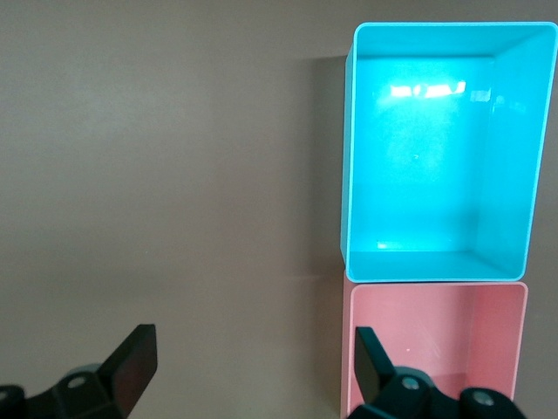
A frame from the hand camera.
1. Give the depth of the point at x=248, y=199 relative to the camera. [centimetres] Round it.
roughly 53 cm
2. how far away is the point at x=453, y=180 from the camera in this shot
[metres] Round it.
roughly 0.52 m
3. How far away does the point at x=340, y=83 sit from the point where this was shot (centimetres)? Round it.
roughly 49 cm
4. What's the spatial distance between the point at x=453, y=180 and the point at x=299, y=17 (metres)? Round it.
roughly 0.34 m
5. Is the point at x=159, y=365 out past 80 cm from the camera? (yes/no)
no
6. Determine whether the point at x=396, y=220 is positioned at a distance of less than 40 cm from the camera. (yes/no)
no
